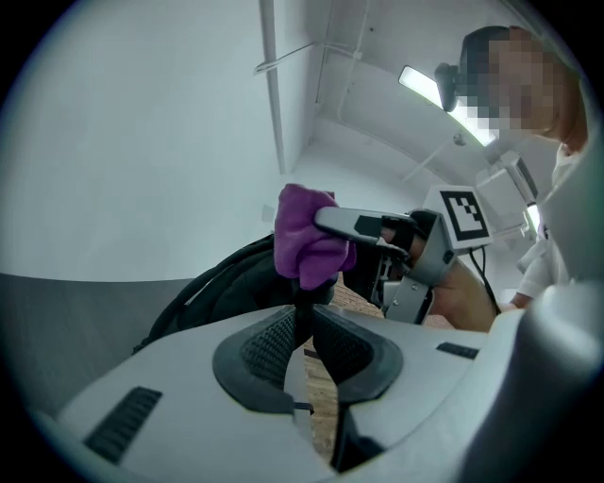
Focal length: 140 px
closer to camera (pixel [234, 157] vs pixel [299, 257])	pixel [299, 257]
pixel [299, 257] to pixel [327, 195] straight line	3.2 inches
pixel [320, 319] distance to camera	3.7 inches
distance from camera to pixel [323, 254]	6.2 inches
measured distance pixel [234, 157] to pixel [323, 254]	37.8 inches
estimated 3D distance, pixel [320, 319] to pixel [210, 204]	36.9 inches
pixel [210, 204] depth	30.9 inches
